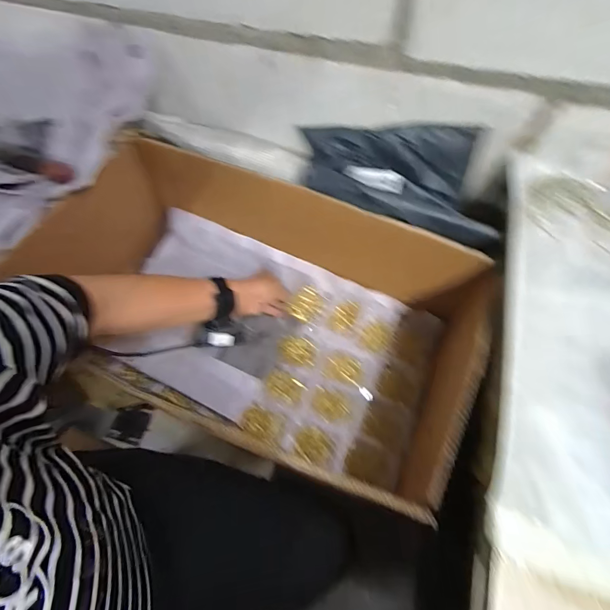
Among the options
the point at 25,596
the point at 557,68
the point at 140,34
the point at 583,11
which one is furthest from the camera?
the point at 140,34

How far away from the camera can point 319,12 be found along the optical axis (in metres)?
0.45

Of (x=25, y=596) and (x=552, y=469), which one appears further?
(x=552, y=469)

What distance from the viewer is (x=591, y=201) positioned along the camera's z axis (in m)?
0.48

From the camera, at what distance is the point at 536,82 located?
1.434 feet

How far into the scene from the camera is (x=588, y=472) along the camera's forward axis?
0.34 m

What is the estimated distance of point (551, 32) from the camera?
0.40 meters

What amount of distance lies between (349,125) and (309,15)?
145mm

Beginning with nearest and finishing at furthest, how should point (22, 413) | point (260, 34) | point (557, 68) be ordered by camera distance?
point (22, 413)
point (557, 68)
point (260, 34)

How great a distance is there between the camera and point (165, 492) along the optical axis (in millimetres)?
567

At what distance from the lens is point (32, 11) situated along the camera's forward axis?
0.59 meters

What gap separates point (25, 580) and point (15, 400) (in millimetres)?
112

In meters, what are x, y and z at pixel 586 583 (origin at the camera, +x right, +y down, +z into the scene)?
(0.237, 0.235, 0.306)

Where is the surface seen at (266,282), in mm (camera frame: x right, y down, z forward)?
(-61, -36, 571)

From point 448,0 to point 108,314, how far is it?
0.51 metres

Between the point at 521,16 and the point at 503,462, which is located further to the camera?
the point at 521,16

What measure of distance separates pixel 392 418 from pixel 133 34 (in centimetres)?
71.7

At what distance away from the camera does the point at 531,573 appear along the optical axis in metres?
0.31

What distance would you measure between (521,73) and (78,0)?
0.63m

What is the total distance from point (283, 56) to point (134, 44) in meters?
0.24

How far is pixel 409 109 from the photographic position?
510mm

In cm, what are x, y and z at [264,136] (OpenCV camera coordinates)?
(-6.9, -28.9, 62.3)

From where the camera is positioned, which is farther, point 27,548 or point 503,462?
point 503,462
